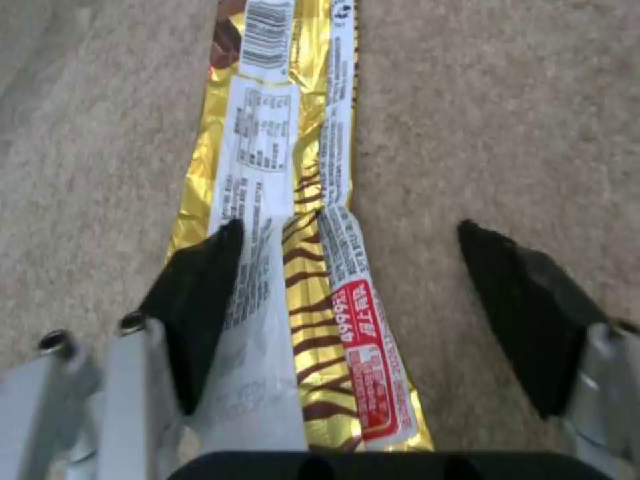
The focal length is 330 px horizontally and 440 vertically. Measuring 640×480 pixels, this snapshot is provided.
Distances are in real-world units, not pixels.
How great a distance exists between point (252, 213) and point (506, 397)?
99mm

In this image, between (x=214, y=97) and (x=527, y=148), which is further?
(x=214, y=97)

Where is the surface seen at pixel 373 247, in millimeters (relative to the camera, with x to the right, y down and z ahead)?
(20, 2, 122)

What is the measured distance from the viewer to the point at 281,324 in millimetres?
106

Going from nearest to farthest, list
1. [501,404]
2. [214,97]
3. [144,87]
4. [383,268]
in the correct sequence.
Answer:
1. [501,404]
2. [383,268]
3. [214,97]
4. [144,87]

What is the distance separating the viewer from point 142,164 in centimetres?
16.6

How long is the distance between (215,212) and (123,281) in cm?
5.8

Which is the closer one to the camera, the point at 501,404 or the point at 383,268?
the point at 501,404

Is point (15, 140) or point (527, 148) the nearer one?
point (527, 148)

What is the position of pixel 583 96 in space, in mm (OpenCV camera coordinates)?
(96, -39, 117)

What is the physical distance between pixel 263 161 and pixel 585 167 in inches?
4.60

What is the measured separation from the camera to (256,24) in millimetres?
153

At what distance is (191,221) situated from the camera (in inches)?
5.13

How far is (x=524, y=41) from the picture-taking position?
12.9 centimetres

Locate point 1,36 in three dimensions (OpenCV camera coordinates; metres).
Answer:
(-0.240, -0.115, 0.243)

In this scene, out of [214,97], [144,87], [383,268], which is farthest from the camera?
[144,87]

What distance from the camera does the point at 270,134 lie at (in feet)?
0.45

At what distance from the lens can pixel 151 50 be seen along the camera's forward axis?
0.19 meters

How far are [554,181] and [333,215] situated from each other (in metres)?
0.08

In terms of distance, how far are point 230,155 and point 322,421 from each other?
8.6 centimetres

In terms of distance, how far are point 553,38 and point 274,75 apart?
4.48 inches

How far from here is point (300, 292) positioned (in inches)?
4.30

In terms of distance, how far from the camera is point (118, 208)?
0.16 metres
